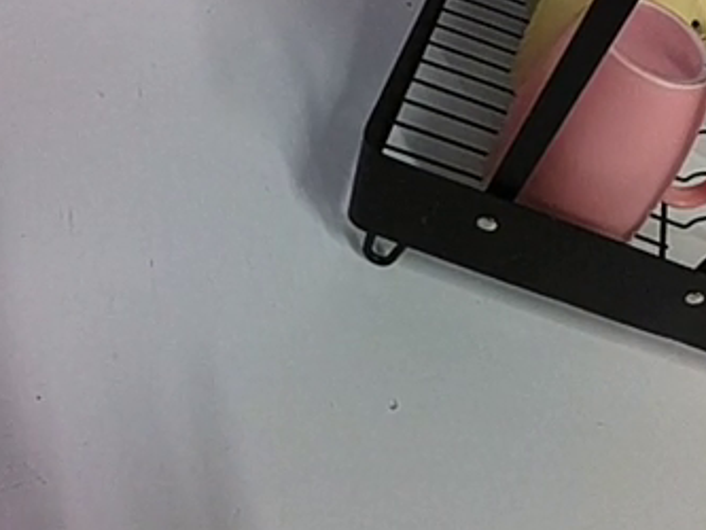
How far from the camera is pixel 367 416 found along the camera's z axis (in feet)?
0.963

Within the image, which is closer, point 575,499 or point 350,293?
point 575,499

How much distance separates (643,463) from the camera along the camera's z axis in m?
0.298

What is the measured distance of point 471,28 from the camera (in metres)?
0.433

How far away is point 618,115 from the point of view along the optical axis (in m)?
0.256

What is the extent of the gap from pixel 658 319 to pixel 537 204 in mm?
76

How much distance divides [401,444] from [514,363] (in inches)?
2.61

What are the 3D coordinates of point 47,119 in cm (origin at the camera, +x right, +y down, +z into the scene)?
(-16.0, -7.4, 34.9)

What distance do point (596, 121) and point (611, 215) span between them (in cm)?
4.7

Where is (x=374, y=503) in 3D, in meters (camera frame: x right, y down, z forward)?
(0.007, 0.094, 0.274)

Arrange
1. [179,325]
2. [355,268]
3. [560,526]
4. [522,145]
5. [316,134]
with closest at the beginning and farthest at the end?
[522,145] → [560,526] → [179,325] → [355,268] → [316,134]

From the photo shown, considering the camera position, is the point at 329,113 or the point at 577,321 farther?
the point at 329,113

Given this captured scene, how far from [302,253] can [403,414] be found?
0.287ft

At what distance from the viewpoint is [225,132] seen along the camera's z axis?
362 millimetres

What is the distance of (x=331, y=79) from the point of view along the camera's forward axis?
0.395 meters

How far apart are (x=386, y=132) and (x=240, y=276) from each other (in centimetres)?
9.1

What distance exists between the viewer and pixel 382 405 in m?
0.297

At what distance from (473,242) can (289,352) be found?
0.296ft

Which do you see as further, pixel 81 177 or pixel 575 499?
pixel 81 177

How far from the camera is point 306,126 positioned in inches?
14.67

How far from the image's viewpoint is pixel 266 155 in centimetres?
35.9

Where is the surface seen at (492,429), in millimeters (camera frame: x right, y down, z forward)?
(59, 70, 298)

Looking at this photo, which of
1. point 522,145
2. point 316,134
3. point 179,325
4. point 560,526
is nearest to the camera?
point 522,145
